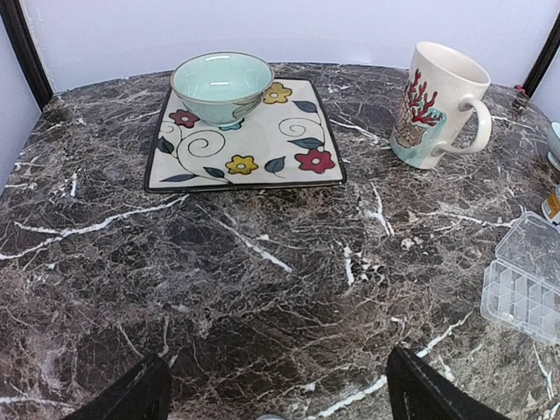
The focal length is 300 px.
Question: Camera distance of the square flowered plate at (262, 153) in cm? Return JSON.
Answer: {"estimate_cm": 33.2}

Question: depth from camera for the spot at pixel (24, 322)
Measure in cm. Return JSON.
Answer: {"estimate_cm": 20.6}

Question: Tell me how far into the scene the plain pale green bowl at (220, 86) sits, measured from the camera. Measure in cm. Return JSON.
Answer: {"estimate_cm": 35.3}

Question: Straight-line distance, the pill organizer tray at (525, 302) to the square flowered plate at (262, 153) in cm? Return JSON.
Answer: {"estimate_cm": 33.5}

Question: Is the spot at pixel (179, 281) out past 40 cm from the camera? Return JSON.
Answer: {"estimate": false}

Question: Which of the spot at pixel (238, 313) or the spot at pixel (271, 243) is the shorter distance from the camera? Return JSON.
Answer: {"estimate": "spot at pixel (238, 313)"}

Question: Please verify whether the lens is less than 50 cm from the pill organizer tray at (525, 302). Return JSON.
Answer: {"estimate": true}

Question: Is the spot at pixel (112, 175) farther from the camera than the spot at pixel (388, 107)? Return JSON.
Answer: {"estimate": false}

